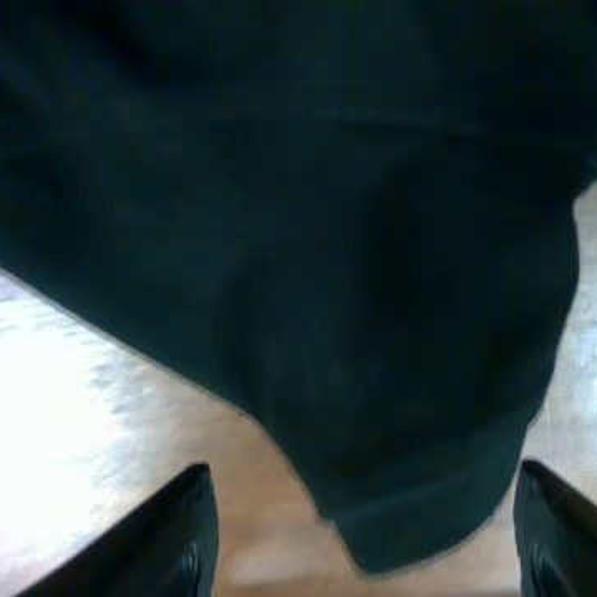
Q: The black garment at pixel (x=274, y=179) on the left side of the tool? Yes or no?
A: yes
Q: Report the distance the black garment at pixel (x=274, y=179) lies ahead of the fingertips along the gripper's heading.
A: 6.5 cm
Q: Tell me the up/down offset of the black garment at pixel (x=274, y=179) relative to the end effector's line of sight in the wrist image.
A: up 3.9 cm
